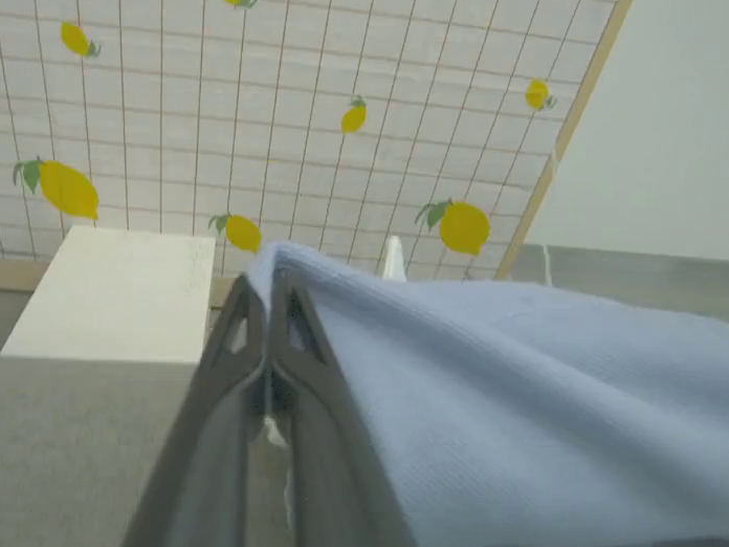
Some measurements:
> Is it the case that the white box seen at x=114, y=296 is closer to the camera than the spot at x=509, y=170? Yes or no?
yes
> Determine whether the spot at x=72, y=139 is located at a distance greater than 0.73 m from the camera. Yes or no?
no
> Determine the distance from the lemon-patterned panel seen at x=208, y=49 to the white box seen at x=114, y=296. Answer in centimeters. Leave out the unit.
31.0
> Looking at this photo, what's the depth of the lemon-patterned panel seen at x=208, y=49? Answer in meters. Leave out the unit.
0.559
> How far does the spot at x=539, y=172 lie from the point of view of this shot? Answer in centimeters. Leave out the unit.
74.0
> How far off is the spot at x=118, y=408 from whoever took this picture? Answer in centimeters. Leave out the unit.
23.2
